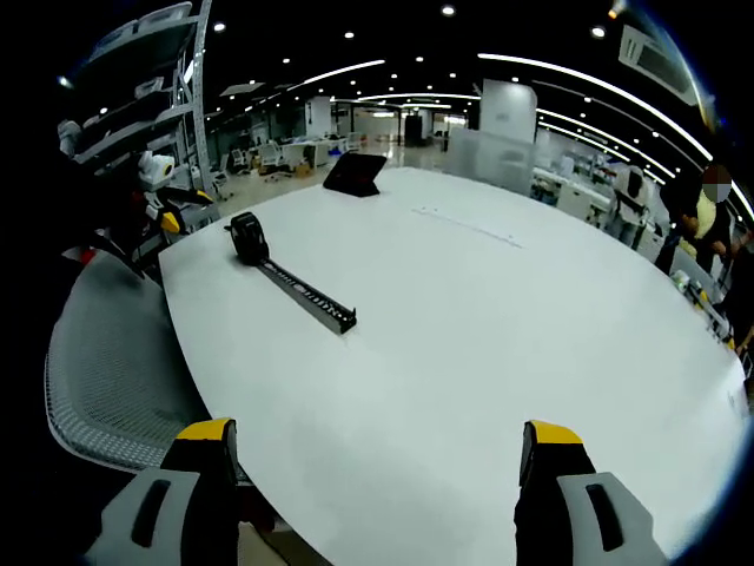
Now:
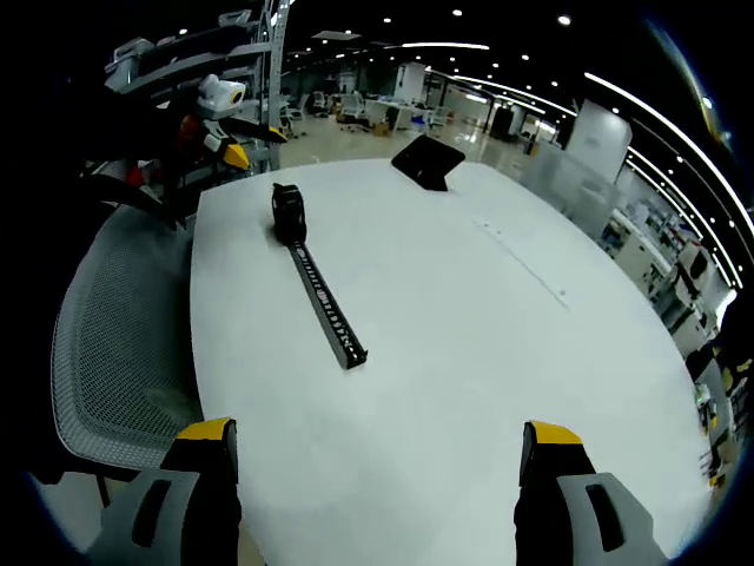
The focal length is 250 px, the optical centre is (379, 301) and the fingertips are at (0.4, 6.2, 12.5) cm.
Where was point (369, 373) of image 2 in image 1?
[362, 333]
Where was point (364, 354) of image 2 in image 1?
[352, 315]
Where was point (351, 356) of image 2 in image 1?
[342, 320]
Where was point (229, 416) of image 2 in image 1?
[228, 417]
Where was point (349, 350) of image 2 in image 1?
[338, 317]
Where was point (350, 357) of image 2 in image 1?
[341, 322]
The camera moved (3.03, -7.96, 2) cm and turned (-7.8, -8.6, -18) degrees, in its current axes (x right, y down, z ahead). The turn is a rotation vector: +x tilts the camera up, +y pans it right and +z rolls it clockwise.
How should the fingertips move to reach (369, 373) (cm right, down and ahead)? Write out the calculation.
In image 1: (362, 333)
Lens distortion: small
Without the rotation = (362, 333) rotated by (7.8, 8.6, 18) degrees = (395, 298)
Shift in y = 298 - 373 = -75 px
Pixels from centre = 298 - 301 = -3 px
Depth = (focal length * move down - pixels from centre * move ahead) / shift = (250 * (-7.96) - (-3) * 2) / (-75) = (-1990 - (-6)) / (-75) = -1984 / (-75) = 26.5 cm
Right of the camera ≈ -1.1 cm
Down from the camera ≈ 7.8 cm
From the fingertips = (right, down, depth) - fingertips = (-1.1, 7.8, 26.5) - (0.4, 6.2, 12.5) = (-1.5, 1.6, 14.0) cm
Would the fingertips close on that exact spot? no
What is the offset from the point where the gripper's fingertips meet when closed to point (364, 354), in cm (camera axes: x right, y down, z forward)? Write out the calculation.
In image 1: (352, 315)
Lens distortion: small
Without the rotation = (352, 315) rotated by (7.8, 8.6, 18) degrees = (391, 278)
Shift in y = 278 - 354 = -76 px
Pixels from centre = 278 - 301 = -23 px
Depth = (focal length * move down - pixels from centre * move ahead) / shift = (250 * (-7.96) - (-23) * 2) / (-76) = (-1990 - (-46)) / (-76) = -1944 / (-76) = 25.6 cm
Right of the camera ≈ -1.6 cm
Down from the camera ≈ 5.6 cm
From the fingertips = (right, down, depth) - fingertips = (-1.6, 5.6, 25.6) - (0.4, 6.2, 12.5) = (-2.0, -0.6, 13.1) cm
Would the fingertips close on that exact spot? no
